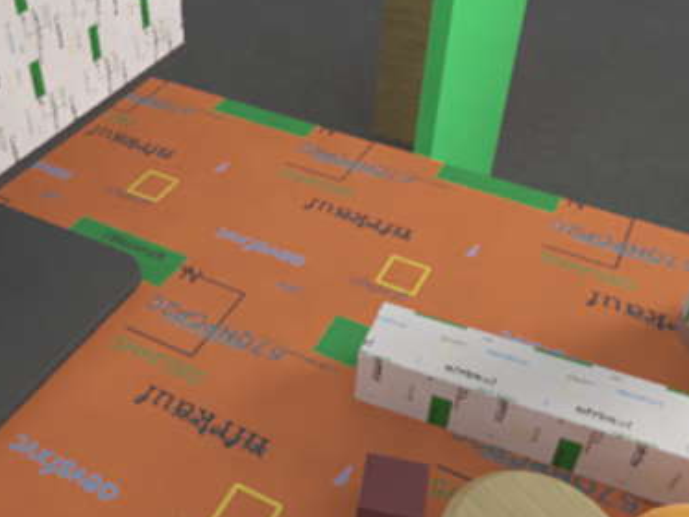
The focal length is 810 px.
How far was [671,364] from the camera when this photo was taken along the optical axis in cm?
52.6

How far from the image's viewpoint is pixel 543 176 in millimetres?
2265

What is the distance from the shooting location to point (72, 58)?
0.53 m

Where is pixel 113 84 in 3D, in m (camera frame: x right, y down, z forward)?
(-0.169, -0.128, 0.577)

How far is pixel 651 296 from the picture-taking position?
572mm

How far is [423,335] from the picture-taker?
0.47m

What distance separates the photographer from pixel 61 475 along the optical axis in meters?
0.43

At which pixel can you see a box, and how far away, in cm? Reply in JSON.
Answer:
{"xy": [545, 407], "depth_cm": 44.0}

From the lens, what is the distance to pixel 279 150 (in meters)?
0.68

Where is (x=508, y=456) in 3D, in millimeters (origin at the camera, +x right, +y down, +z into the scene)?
(91, 111, 465)

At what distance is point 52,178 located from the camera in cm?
63.8
